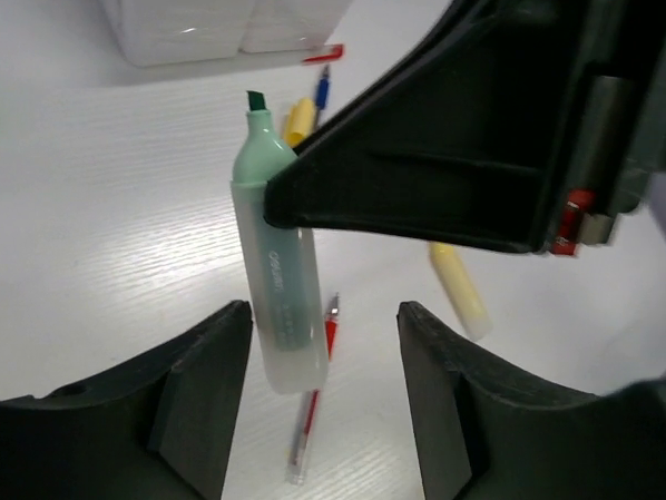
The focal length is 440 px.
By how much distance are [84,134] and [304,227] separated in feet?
0.799

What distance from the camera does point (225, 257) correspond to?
31.3cm

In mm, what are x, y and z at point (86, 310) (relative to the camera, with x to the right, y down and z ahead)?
(-150, 37, 265)

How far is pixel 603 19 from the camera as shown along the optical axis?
0.105m

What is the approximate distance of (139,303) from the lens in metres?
0.279

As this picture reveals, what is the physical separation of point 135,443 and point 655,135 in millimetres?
135

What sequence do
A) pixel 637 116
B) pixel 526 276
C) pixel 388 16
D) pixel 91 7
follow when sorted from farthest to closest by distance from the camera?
pixel 388 16
pixel 526 276
pixel 91 7
pixel 637 116

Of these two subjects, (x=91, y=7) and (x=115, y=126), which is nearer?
(x=115, y=126)

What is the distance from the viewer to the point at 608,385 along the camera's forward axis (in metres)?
0.436

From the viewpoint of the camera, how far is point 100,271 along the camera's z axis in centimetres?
27.5

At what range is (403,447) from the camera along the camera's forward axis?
1.056ft

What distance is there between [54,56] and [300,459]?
32.6 centimetres

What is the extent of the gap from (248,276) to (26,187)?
21.3 centimetres

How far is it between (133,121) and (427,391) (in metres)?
0.299

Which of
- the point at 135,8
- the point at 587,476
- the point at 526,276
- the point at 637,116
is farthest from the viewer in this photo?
the point at 526,276

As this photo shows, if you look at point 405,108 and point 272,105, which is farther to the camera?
point 272,105

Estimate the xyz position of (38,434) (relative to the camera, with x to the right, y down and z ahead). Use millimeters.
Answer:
(-34, 21, 49)

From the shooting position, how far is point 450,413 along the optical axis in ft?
0.265

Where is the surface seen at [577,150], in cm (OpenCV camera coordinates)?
(6.3, -2.5, 11.0)

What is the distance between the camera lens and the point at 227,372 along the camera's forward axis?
0.400ft

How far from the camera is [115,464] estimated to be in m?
0.064

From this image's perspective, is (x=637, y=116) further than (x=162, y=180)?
No

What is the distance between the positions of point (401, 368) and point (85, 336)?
0.223 m
